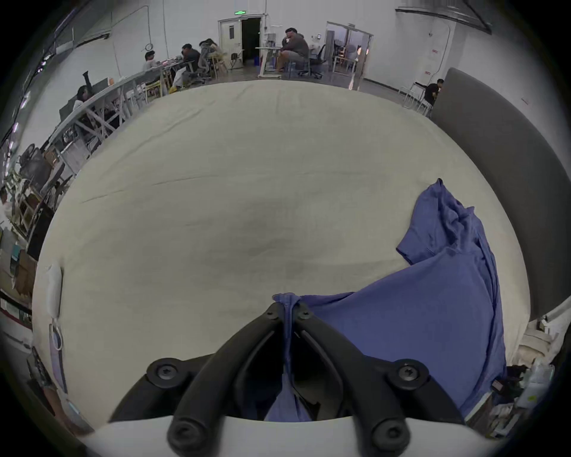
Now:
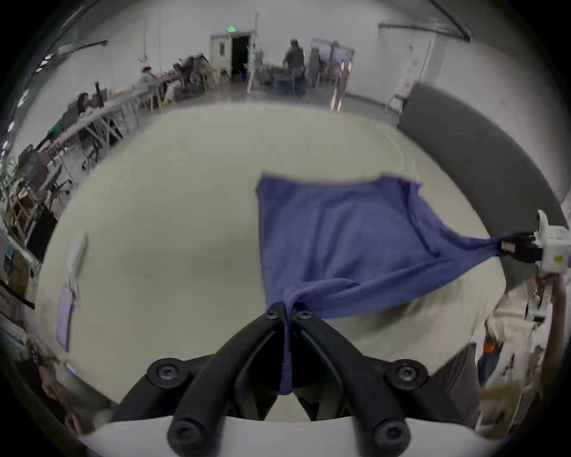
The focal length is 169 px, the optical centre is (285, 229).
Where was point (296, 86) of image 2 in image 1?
[312, 69]
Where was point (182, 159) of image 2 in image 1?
[170, 152]
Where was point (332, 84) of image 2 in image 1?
[350, 68]
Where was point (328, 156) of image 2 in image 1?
[370, 148]
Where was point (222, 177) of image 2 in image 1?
[219, 180]
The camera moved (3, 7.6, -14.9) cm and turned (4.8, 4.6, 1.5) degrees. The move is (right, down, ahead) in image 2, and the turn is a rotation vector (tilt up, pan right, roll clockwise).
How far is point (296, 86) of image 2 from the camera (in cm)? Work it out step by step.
Match in image 1: (312, 69)
Lens distortion: too large to triangulate
Estimated depth ≈ 339.3 cm
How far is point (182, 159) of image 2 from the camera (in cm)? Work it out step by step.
Match in image 1: (170, 152)
Lens distortion: too large to triangulate
Estimated depth ≈ 45.5 cm
